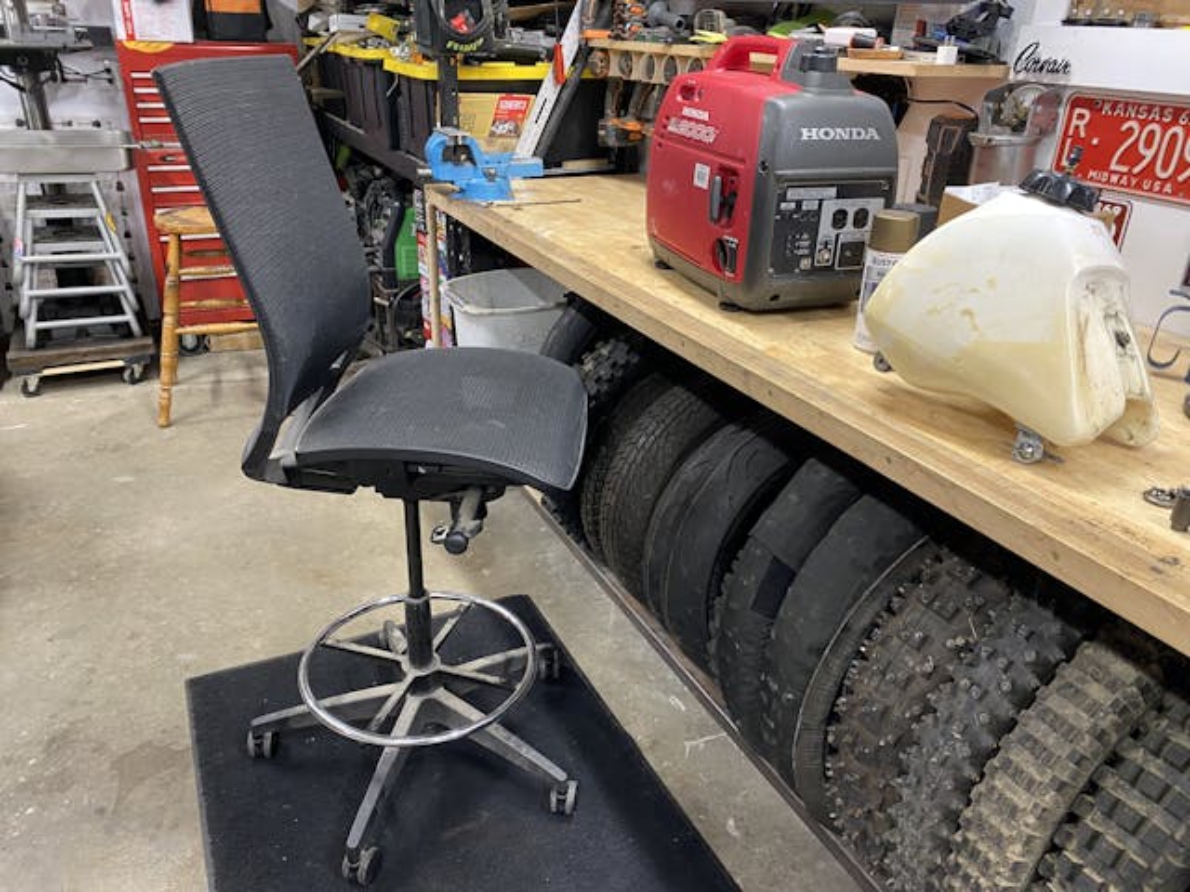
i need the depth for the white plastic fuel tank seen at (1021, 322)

Approximately 1.51 m

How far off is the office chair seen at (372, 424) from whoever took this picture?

Approximately 2.00 m

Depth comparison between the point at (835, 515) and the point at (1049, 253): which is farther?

The point at (835, 515)

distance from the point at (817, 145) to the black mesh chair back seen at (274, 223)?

Approximately 0.89 m

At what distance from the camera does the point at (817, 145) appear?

Approximately 1.94 m

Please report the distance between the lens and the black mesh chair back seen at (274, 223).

Approximately 1.94 m

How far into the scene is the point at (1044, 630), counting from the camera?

Approximately 1.64 m

